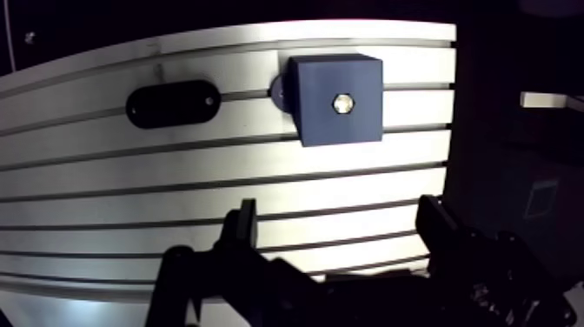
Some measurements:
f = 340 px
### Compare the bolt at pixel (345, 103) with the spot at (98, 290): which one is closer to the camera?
The bolt at pixel (345, 103)

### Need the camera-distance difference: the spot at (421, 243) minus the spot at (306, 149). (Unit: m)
~0.067 metres

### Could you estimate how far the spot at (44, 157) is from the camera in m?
~0.351 metres

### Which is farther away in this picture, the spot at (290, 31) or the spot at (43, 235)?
The spot at (43, 235)

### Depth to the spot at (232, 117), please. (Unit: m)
~0.350 metres

